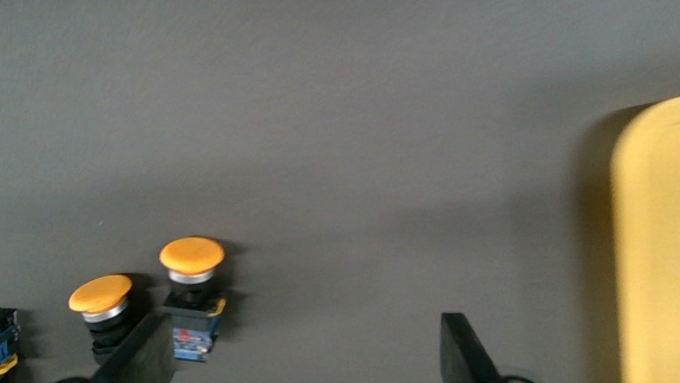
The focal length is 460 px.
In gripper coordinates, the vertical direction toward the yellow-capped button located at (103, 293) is down.
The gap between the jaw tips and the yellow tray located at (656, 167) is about 26.5 centimetres.
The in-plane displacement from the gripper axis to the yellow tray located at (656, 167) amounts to 22.5 centimetres to the right and 4.5 centimetres up.
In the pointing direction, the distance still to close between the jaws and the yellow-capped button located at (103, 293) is 14.0 centimetres.
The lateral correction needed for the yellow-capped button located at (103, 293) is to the left.
